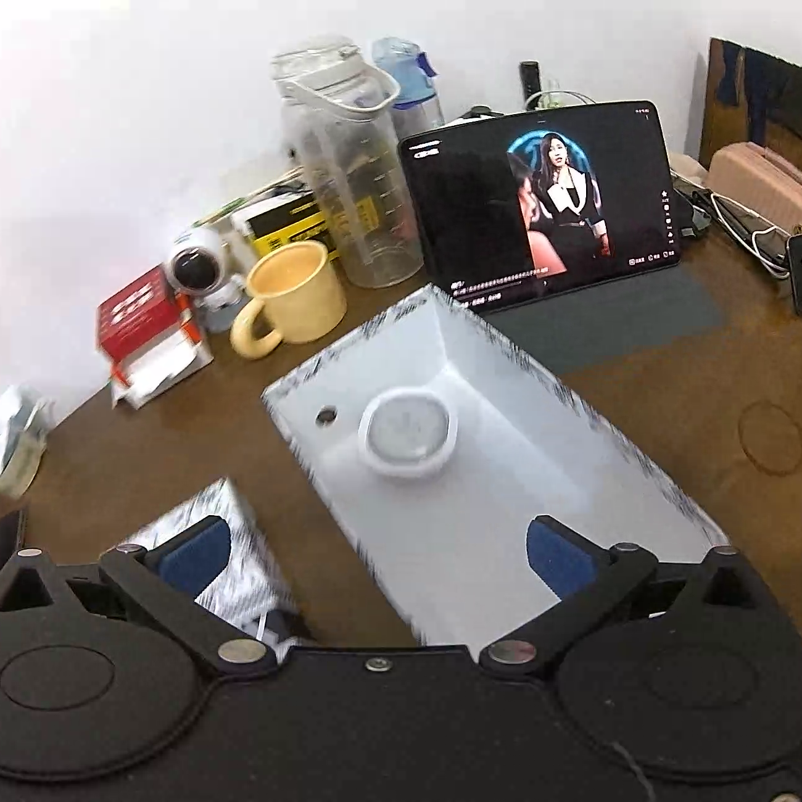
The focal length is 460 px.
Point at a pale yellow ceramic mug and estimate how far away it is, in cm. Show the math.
Position in the image: (293, 300)
Edge pixels: (240, 312), (337, 279)
Apparent size = √((337 − 240)² + (312 − 279)²) = 102 px
Real size ≈ 11.0 cm
Distance = focal length × real size ÷ apparent size = 460 × 11.0 ÷ 102 = 49.6 cm
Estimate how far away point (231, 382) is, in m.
0.50
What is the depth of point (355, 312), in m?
0.51
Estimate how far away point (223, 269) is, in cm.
51.6
